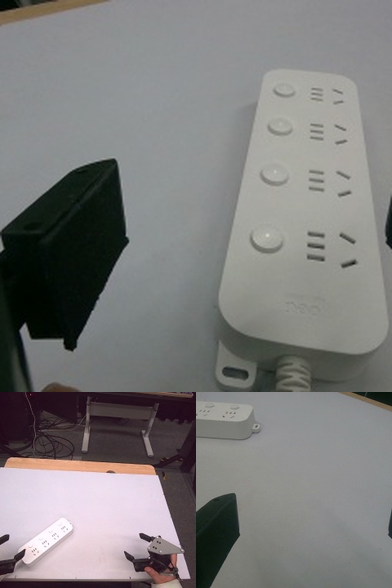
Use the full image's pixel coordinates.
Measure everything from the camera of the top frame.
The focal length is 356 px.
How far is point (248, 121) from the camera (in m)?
0.274
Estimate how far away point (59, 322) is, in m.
0.073
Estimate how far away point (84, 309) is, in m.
0.081
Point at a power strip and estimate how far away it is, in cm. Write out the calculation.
Location: (303, 221)
Edges: (233, 227), (376, 231)
Apparent span = sqrt((376 - 233)**2 + (231 - 227)**2) = 143 px
Physical span ~ 6.7 cm
Depth = focal length * physical span / apparent span = 356 * 6.7 / 143 = 16.7 cm
